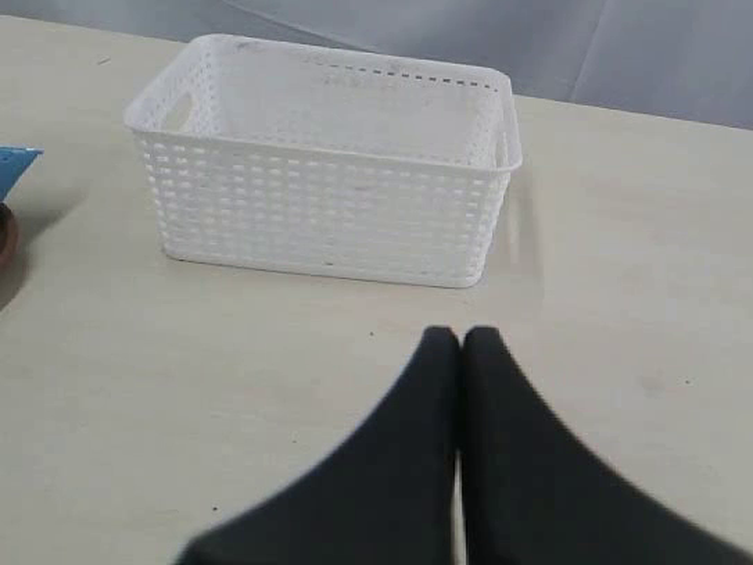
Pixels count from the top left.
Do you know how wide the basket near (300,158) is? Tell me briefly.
The basket near (300,158) has a width of 196 millimetres.

